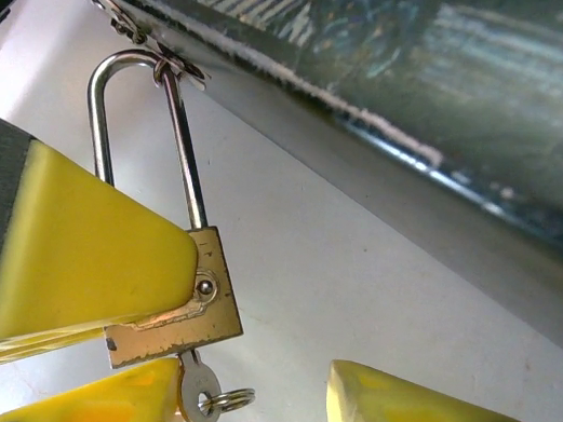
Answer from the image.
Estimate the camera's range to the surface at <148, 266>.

8.3 centimetres

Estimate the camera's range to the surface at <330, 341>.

13.0 centimetres

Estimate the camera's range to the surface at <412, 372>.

11.6 centimetres

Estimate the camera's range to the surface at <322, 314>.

13.4 centimetres

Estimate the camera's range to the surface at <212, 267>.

9.5 centimetres

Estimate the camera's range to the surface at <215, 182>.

17.8 centimetres

